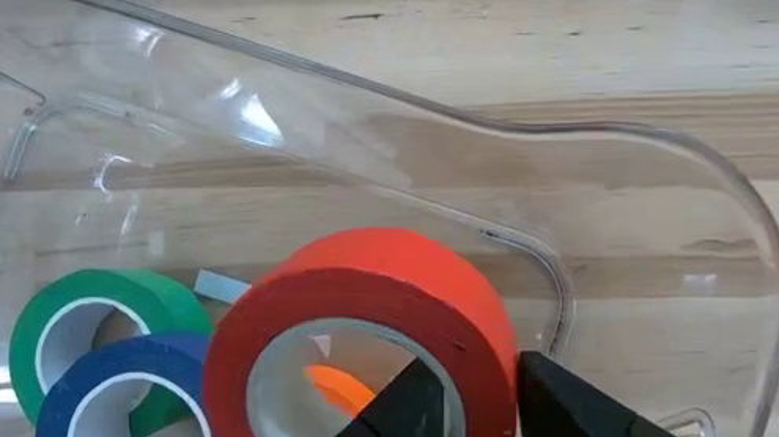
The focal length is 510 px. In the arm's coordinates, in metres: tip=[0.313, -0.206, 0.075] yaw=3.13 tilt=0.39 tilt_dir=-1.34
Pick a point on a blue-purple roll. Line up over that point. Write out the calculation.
Blue-purple roll: pixel (131, 415)
Spot straight below the gripper: (487, 369)
Error right in the image ≈ -0.120 m
Error up in the image ≈ -0.025 m
Image right, in the arm's axes = (cos(yaw), sin(yaw)) = (cos(3.13), sin(3.13)) = (-1.000, 0.012)
Image up, in the arm's axes = (-sin(yaw), cos(yaw)) = (-0.012, -1.000)
Move = error right · image right + error up · image up = -0.120 · (-1.000, 0.012) + (-0.025) · (-0.012, -1.000) = (0.120, 0.024) m
Goal = tip + move = (0.313, -0.206) + (0.120, 0.024) = (0.433, -0.182) m
Distance to move = √(0.120² + 0.024²) = 0.122 m
Already lined up (within 0.02 m)? 0.122 ≥ 0.02, so no
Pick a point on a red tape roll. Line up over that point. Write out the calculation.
Red tape roll: pixel (367, 354)
Spot straight below the gripper: (487, 369)
Error right in the image ≈ -0.046 m
Error up in the image ≈ -0.007 m (as if seen from straight overhead; perspective puts the point's pixel above the landing spot)
Image right, in the arm's axes = (cos(yaw), sin(yaw)) = (cos(3.13), sin(3.13)) = (-1.000, 0.012)
Image up, in the arm's axes = (-sin(yaw), cos(yaw)) = (-0.012, -1.000)
Move = error right · image right + error up · image up = -0.046 · (-1.000, 0.012) + (-0.007) · (-0.012, -1.000) = (0.046, 0.006) m
Goal = tip + move = (0.313, -0.206) + (0.046, 0.006) = (0.359, -0.200) m
Distance to move = √(0.046² + 0.006²) = 0.046 m
Already lined up (within 0.02 m)? 0.046 ≥ 0.02, so no
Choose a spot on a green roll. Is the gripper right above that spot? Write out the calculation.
Green roll: pixel (85, 335)
Spot straight below the gripper: (487, 369)
Error right in the image ≈ -0.150 m
Error up in the image ≈ 0.000 m
Image right, in the arm's axes = (cos(yaw), sin(yaw)) = (cos(3.13), sin(3.13)) = (-1.000, 0.012)
Image up, in the arm's axes = (-sin(yaw), cos(yaw)) = (-0.012, -1.000)
Move = error right · image right + error up · image up = -0.150 · (-1.000, 0.012) + 0.000 · (-0.012, -1.000) = (0.150, -0.002) m
Goal = tip + move = (0.313, -0.206) + (0.150, -0.002) = (0.463, -0.208) m
Distance to move = √(0.150² + (-0.002)²) = 0.150 m
Lined up (within 0.02 m)? 0.150 ≥ 0.02, so no
